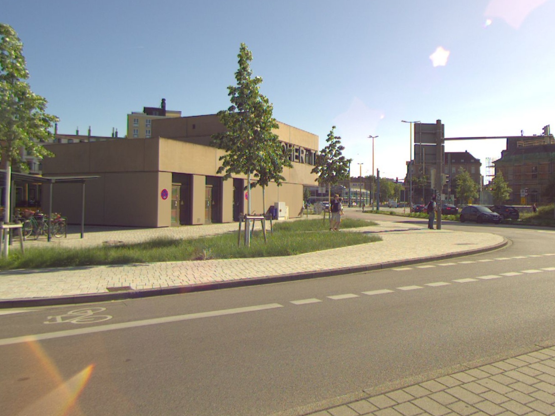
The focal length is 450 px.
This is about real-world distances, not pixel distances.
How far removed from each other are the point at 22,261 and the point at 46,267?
1.15m

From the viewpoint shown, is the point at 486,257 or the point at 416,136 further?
the point at 416,136

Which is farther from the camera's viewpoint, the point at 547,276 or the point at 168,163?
the point at 168,163

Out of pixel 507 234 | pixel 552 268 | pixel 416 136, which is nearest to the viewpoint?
pixel 552 268

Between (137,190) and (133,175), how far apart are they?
2.72 feet

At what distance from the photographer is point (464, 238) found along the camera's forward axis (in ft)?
52.6

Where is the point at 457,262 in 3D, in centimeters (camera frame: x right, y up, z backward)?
(420, -121, -1027)

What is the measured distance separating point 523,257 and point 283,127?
1065 inches

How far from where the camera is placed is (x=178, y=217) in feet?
84.0

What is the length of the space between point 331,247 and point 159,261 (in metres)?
5.05

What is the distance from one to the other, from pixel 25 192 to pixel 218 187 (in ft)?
44.4

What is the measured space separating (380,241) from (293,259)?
5.64 metres

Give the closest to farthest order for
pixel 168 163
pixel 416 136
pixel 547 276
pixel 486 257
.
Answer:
1. pixel 547 276
2. pixel 486 257
3. pixel 168 163
4. pixel 416 136

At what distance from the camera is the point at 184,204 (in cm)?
2604

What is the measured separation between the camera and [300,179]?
3968cm

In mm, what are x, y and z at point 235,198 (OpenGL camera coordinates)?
(-2904, 633, -31055)

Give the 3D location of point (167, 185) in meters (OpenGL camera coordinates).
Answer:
(-5.84, 1.16, -24.16)

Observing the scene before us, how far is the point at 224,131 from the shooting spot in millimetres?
13654

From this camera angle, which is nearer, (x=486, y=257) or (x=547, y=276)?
(x=547, y=276)

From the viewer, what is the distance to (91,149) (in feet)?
83.7

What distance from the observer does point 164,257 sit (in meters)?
11.5

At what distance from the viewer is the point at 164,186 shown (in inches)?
948

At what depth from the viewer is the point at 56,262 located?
35.7ft
